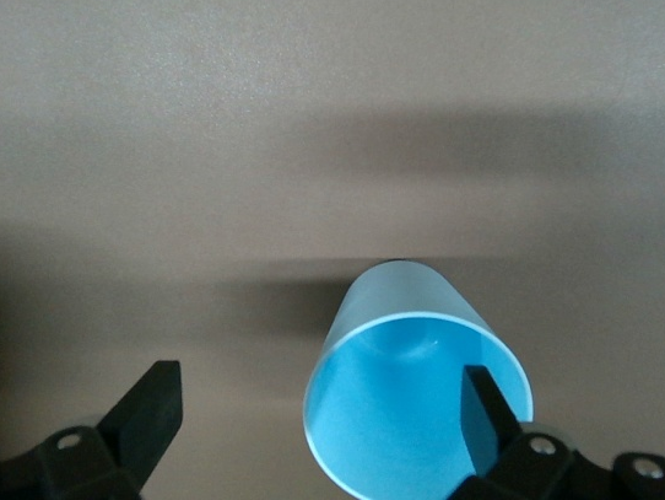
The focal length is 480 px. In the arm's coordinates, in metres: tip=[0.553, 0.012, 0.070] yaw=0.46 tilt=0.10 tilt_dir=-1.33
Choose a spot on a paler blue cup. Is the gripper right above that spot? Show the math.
Paler blue cup: at (382, 396)
Where the gripper would land: (323, 383)
Gap right in the image: about 0.022 m
Gap up in the image: about -0.034 m
Image right, in the arm's axes = (cos(yaw), sin(yaw)) = (cos(0.46), sin(0.46)) = (0.896, 0.444)
Image up, in the arm's axes = (-sin(yaw), cos(yaw)) = (-0.444, 0.896)
Move = gap right * image right + gap up * image up = 0.022 * (0.896, 0.444) + (-0.034) * (-0.444, 0.896) = (0.035, -0.021) m
New position = tip + move = (0.553, 0.012) + (0.035, -0.021) = (0.588, -0.009) m
Length of the move = sqrt(0.035^2 + (-0.021)^2) = 0.041 m
Lined up (within 0.02 m)? 0.041 >= 0.02, so no
